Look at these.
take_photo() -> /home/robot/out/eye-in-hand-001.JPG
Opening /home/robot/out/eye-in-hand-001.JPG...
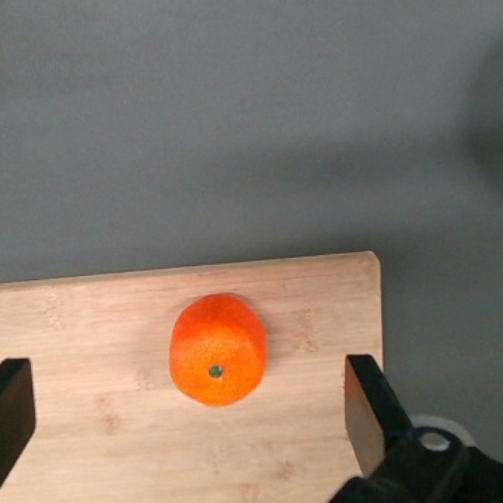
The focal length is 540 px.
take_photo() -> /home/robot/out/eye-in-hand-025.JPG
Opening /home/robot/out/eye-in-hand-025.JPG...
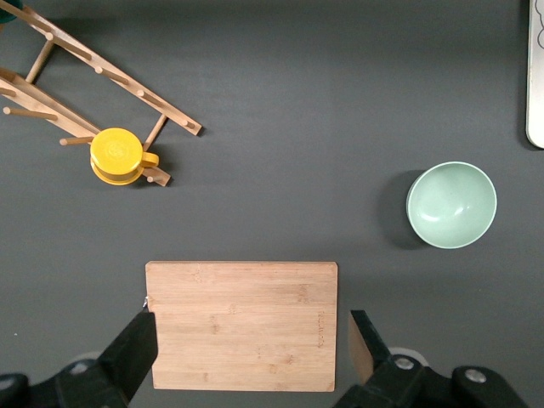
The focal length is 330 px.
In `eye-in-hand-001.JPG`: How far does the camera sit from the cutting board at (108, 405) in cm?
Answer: 42.0 centimetres
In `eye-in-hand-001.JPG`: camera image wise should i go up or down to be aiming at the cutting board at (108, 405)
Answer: Down
